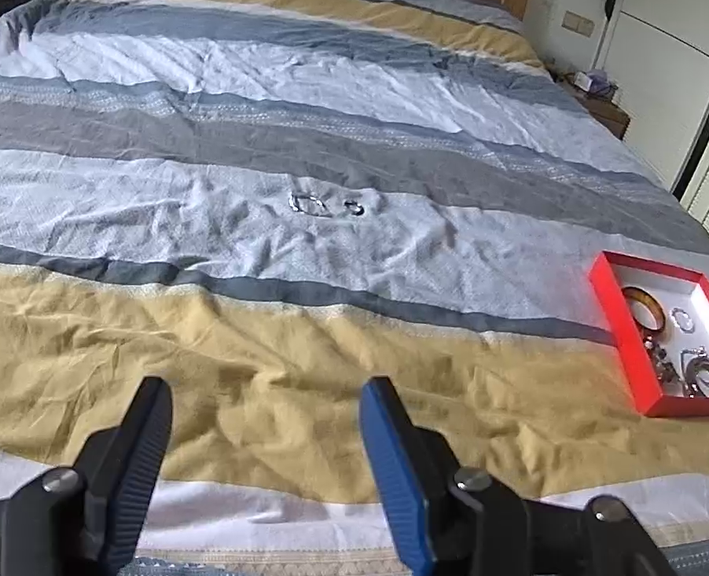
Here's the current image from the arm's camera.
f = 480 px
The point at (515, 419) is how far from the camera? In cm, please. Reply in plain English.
The camera is separated from the point at (515, 419) by 36.6 centimeters.
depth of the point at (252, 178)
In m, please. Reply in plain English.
The point at (252, 178) appears at a camera distance of 0.521 meters.
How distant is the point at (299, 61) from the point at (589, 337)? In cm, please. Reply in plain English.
Going straight from the point at (589, 337) to the point at (299, 61) covers 77.0 centimeters.
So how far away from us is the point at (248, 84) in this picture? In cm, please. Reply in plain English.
From the lens, the point at (248, 84) is about 75.3 centimeters away.
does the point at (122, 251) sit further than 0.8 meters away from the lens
Nope.
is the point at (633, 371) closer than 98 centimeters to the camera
Yep.
